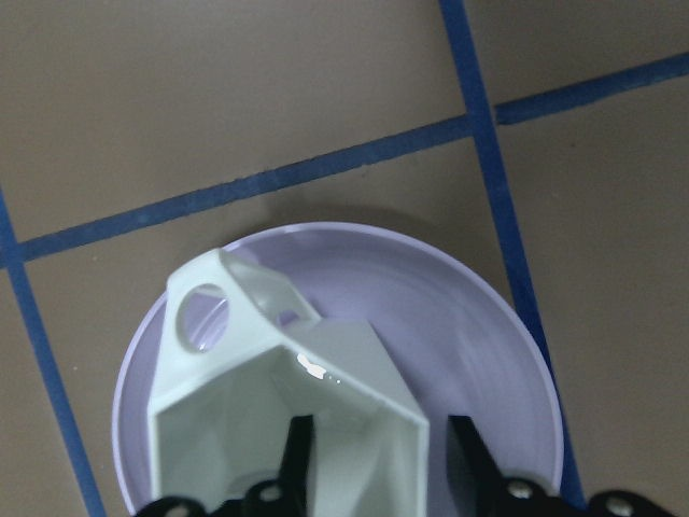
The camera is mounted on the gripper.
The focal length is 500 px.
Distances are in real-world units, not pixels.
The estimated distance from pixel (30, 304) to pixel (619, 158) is 290 millimetres.
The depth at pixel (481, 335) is 218 millimetres.
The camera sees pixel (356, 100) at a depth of 225 millimetres.
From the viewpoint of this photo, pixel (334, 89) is 226 millimetres away.
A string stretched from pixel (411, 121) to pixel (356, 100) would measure 27 millimetres.
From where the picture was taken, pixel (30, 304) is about 251 millimetres away.
